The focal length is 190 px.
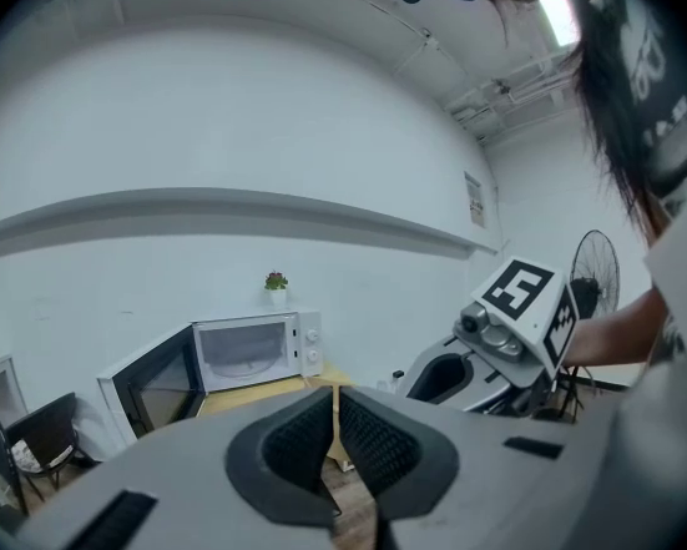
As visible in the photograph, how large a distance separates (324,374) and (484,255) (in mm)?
2315

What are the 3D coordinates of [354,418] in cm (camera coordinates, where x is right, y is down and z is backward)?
(0.7, 7.2, -8.0)

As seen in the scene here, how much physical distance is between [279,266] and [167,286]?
550 mm

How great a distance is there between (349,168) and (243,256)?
734 mm

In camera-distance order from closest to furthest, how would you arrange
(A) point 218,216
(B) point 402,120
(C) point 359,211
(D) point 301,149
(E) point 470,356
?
(E) point 470,356, (A) point 218,216, (D) point 301,149, (C) point 359,211, (B) point 402,120

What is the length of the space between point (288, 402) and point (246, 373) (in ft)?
2.096

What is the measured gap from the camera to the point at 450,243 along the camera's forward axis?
5.557 ft

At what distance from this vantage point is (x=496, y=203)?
2144 millimetres

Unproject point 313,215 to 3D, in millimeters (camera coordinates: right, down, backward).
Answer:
(-164, -337, -1027)

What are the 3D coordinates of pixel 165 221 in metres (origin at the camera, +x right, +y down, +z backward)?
(-0.822, -0.269, -0.658)

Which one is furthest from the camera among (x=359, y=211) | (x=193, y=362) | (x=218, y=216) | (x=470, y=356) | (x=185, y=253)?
(x=359, y=211)

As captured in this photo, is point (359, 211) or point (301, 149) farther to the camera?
point (359, 211)

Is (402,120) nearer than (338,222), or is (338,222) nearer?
(338,222)

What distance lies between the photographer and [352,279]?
44.59 inches

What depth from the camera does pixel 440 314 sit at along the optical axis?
5.216 feet

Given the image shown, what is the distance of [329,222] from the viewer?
1076 millimetres

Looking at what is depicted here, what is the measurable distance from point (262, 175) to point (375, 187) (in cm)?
63.6

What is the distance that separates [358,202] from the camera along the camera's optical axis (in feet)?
3.265

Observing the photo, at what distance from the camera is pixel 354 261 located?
3.761 feet

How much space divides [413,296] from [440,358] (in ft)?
4.303

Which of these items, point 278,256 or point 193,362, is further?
point 278,256

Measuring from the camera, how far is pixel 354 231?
3.798 ft

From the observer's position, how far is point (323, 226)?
105.6cm
